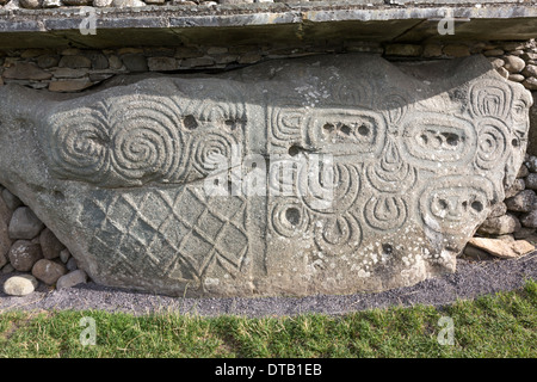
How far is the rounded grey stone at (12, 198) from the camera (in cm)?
368.4
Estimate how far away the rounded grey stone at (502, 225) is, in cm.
396.5
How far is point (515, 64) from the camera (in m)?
3.803
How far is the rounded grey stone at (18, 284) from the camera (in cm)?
347.9
